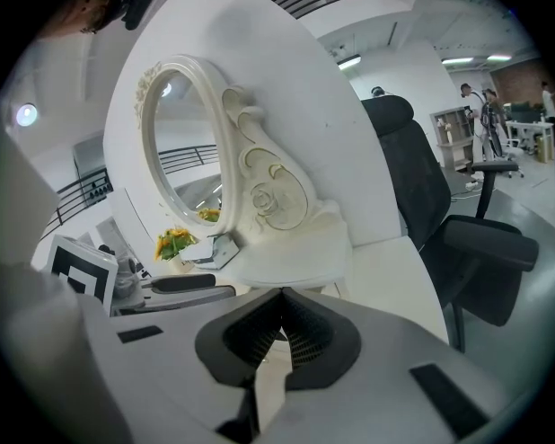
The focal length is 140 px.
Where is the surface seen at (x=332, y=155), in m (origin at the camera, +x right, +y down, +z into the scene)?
(0.101, -0.122, 0.225)

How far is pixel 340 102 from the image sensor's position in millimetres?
176

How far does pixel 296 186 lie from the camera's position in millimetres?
236

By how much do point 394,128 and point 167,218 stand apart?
3.693 ft

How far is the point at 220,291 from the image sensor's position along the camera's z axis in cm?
13.8

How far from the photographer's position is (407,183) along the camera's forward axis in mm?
435

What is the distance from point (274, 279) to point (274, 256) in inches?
2.68

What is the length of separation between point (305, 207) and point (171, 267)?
1.822 feet

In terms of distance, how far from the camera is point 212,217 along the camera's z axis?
23.60 inches

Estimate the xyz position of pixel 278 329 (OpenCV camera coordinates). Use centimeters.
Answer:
(0.0, 9.2, 9.9)

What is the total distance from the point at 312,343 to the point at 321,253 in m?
0.132

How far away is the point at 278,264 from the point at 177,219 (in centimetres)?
52.3

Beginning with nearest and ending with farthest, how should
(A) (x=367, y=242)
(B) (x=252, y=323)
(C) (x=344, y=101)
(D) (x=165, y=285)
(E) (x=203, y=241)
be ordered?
(B) (x=252, y=323) → (D) (x=165, y=285) → (C) (x=344, y=101) → (A) (x=367, y=242) → (E) (x=203, y=241)

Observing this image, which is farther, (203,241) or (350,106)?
(203,241)

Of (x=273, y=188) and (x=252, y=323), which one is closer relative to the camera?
(x=252, y=323)

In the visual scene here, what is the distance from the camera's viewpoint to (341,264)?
15.3 centimetres

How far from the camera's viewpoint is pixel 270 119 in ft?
0.763

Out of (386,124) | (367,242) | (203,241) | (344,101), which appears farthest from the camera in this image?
(386,124)

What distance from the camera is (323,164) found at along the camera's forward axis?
23.8cm

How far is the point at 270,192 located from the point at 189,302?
21.1cm

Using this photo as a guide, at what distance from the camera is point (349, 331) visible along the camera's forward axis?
0.049m

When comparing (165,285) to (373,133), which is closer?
(165,285)

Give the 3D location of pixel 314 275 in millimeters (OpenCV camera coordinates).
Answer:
(45, 66, 156)
